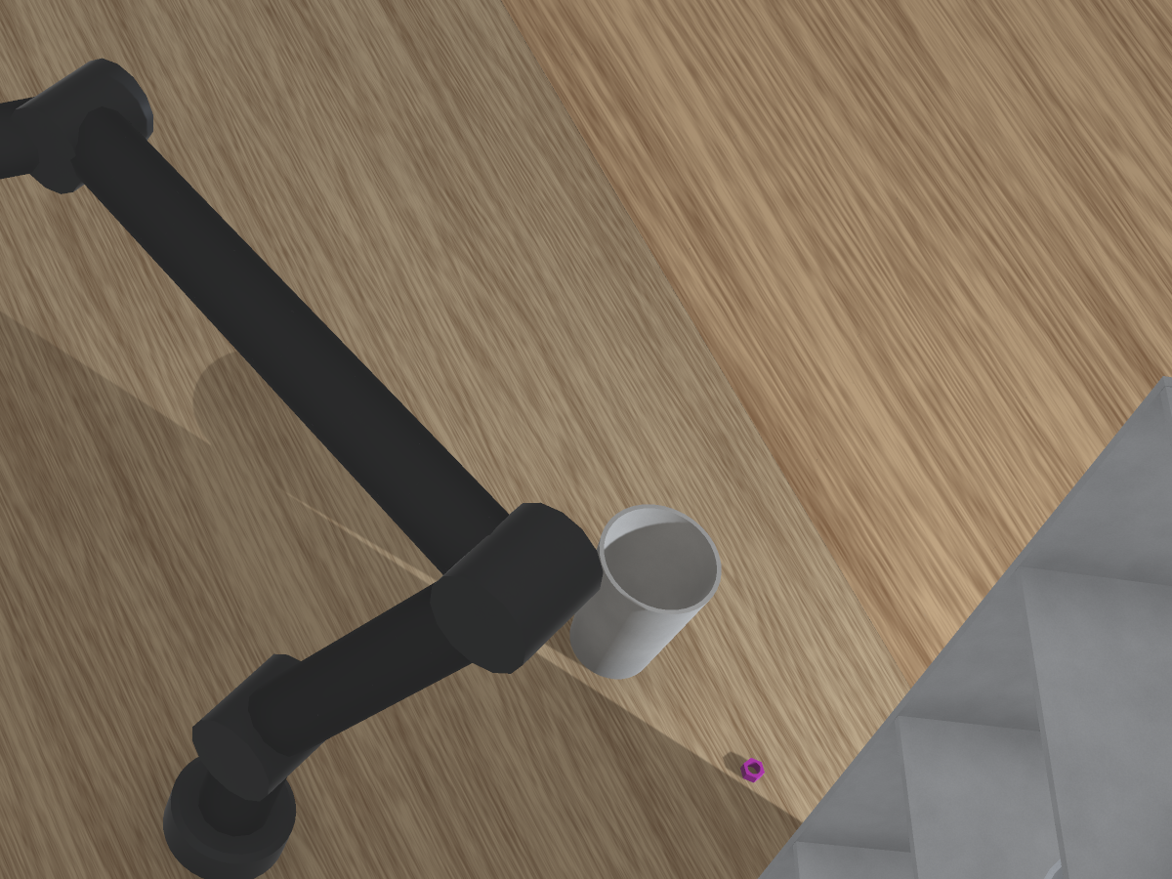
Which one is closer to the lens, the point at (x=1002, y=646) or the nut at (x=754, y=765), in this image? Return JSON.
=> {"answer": "point at (x=1002, y=646)"}
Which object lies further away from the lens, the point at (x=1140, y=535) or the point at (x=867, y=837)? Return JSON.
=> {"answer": "point at (x=867, y=837)"}
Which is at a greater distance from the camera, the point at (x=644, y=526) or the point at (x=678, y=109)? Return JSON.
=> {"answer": "point at (x=678, y=109)"}
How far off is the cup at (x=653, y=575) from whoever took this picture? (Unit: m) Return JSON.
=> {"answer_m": 1.71}
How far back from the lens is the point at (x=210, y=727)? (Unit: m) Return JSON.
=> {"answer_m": 1.44}
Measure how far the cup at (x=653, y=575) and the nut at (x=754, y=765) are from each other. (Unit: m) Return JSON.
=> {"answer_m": 0.14}
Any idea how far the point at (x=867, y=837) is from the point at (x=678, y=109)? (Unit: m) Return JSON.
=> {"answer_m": 1.71}
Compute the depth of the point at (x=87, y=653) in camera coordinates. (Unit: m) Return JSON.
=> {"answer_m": 1.61}
